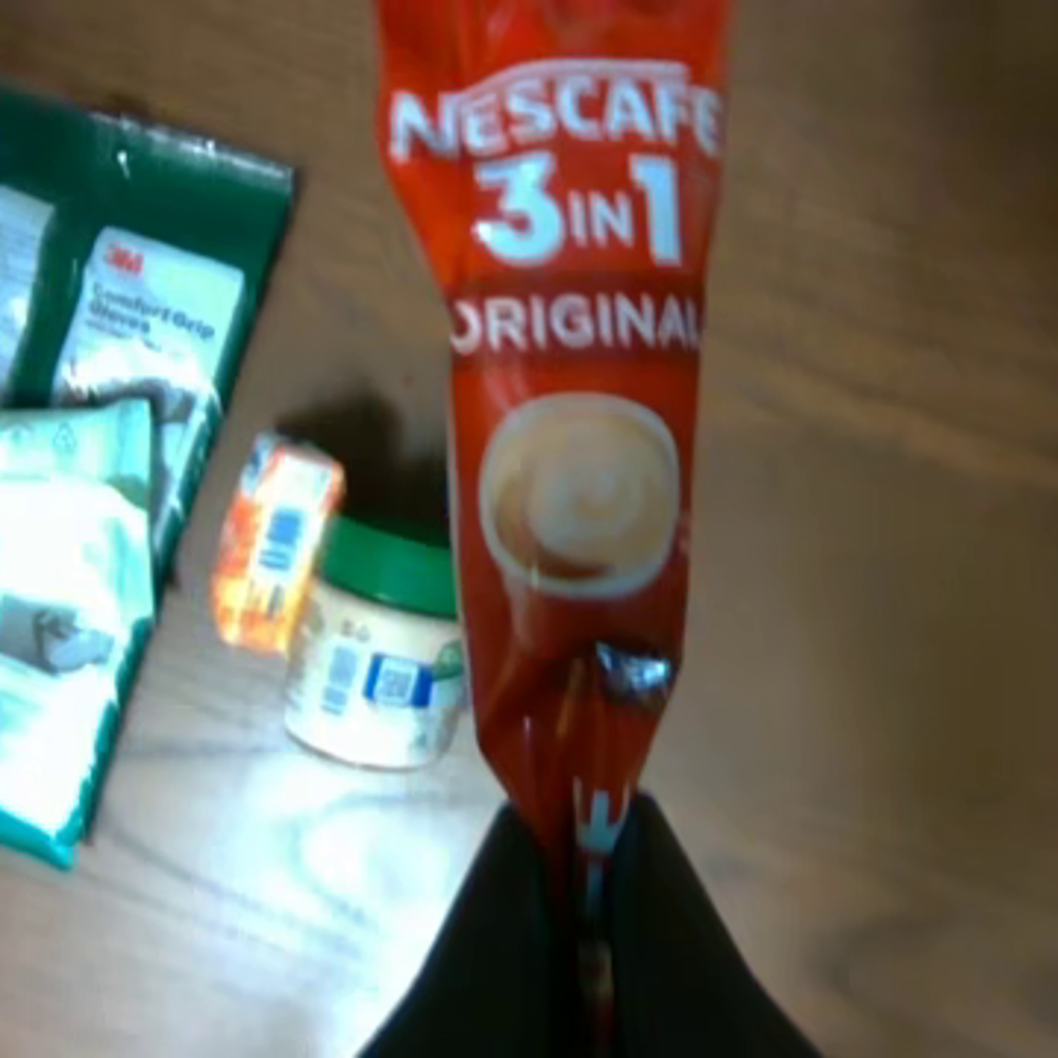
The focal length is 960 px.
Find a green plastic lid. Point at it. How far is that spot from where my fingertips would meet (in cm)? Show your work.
Where the fingertips would meet: pixel (556, 875), depth ≈ 9.5 cm
Green plastic lid: pixel (395, 571), depth ≈ 33.2 cm
Ahead = object depth - fingertip depth = 33.2 - 9.5 = 23.7 cm
Right of the fingertips ≈ -5.6 cm
Down from the fingertips ≈ -1.9 cm
Distance = √(ahead² + right² + down²) = √(23.7² + (-5.6)² + (-1.9)²) = 24.4 cm
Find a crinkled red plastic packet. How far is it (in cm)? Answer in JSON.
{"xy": [551, 107], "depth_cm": 8.3}
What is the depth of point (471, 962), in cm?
6.5
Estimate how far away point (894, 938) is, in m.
0.40
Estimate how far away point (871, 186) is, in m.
0.38
